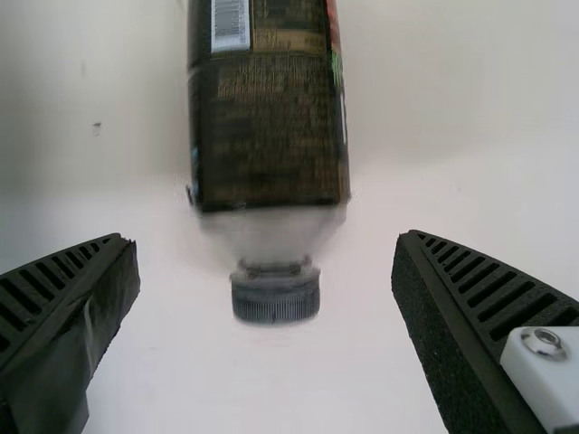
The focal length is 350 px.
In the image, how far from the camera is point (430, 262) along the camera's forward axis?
9.7cm

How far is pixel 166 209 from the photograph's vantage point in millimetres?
190

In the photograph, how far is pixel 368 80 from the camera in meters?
0.20

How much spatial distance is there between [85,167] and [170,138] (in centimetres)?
4.7

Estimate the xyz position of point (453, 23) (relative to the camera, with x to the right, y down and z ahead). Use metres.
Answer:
(0.096, -0.111, 0.205)

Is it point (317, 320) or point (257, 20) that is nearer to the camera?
point (257, 20)

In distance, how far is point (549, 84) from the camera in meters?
0.21

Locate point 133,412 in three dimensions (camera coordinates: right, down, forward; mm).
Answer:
(-85, 110, 191)

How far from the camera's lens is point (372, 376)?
0.20 metres

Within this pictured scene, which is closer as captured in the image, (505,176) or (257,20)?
(257,20)

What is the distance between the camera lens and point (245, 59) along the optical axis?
0.13 m

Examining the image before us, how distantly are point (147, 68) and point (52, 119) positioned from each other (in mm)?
57

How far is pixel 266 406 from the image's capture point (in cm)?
19.8

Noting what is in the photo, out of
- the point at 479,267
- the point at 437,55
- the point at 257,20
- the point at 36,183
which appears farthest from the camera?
the point at 437,55

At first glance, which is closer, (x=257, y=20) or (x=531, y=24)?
(x=257, y=20)

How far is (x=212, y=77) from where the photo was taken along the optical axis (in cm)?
13.4

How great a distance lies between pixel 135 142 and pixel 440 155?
0.17m

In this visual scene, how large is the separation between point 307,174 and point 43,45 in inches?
6.30

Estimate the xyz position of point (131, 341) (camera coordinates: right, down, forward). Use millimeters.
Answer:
(-86, 70, 190)

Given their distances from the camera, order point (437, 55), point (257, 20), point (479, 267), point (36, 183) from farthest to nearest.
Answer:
1. point (437, 55)
2. point (36, 183)
3. point (257, 20)
4. point (479, 267)

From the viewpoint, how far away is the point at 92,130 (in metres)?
0.18

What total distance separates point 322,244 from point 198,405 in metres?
0.11

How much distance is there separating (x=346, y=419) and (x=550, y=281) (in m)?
0.15
